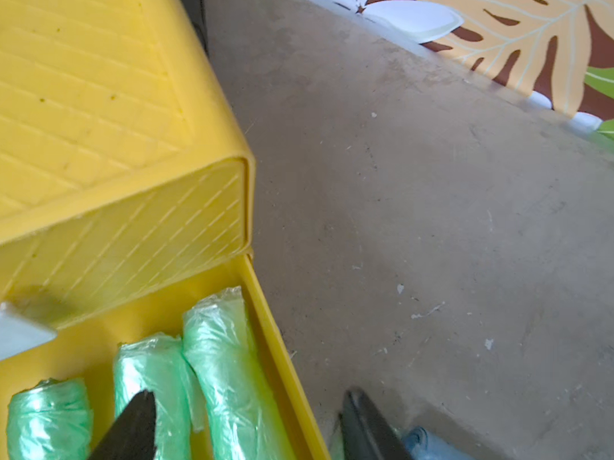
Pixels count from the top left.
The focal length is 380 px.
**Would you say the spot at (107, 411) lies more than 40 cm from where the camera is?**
no

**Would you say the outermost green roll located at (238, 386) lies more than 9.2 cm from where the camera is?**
yes

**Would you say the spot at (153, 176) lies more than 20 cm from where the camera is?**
no

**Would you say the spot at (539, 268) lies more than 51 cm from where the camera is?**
no

